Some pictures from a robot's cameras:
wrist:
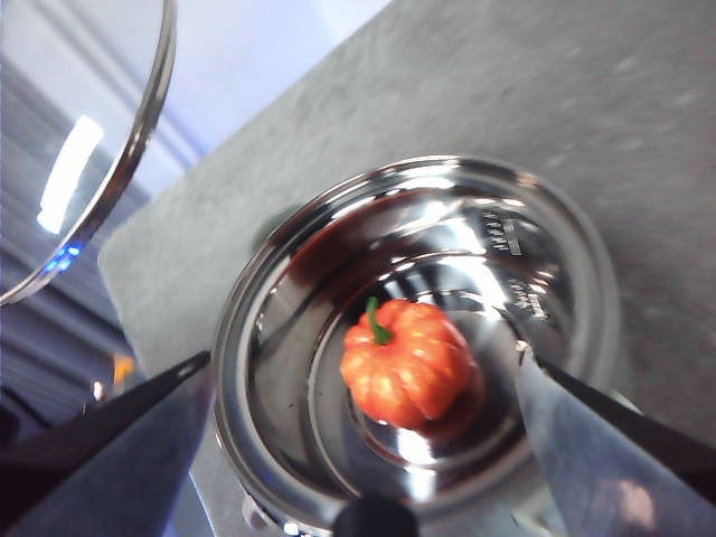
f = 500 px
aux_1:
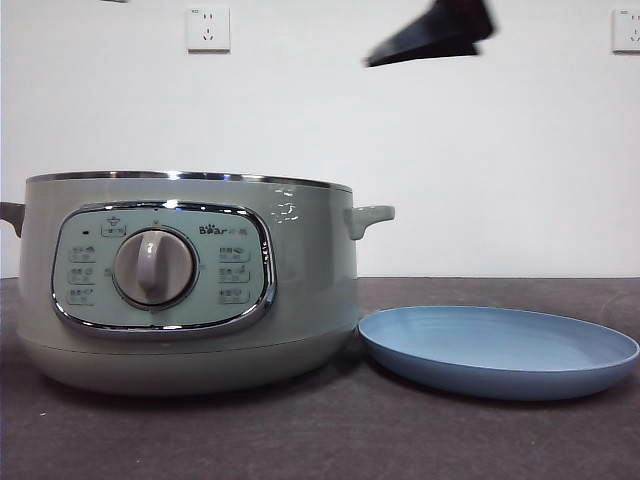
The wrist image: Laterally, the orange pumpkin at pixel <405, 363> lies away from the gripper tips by 2 centimetres right.
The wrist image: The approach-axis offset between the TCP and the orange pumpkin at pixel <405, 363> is 14 centimetres.
